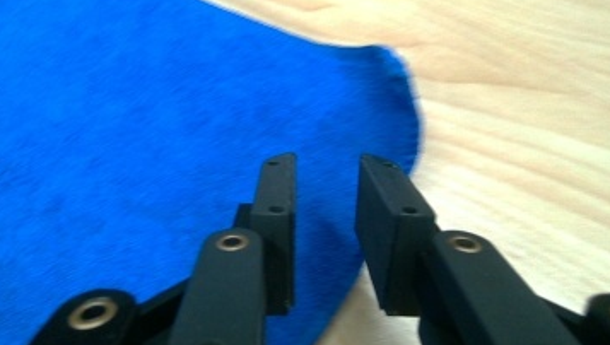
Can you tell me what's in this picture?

A piece of soft-looking fabric lies on a surface with a wood-grain pattern, with the two dark jaws of a gripper in front of it.

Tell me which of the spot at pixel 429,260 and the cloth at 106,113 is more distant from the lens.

the cloth at 106,113

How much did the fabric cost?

I can't tell its price from the photo.

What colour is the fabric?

It's bright blue.

